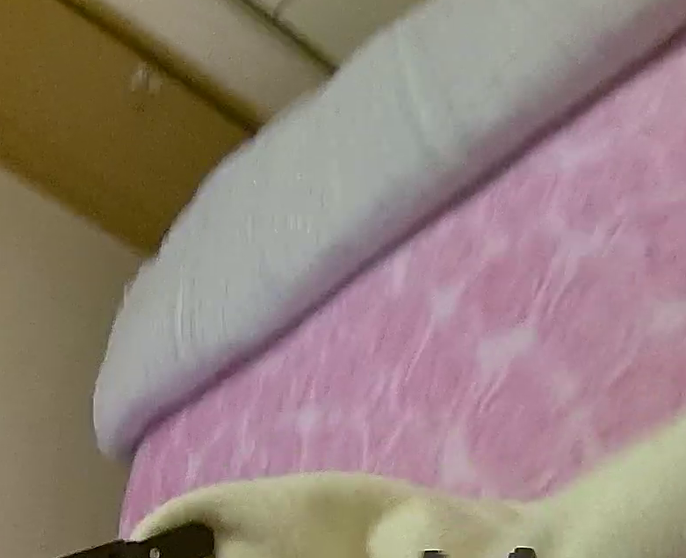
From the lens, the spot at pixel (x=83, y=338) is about 2.2 meters away.
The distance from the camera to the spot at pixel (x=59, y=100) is 2.1 meters.
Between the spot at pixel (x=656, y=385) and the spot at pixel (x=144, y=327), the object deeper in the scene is the spot at pixel (x=144, y=327).
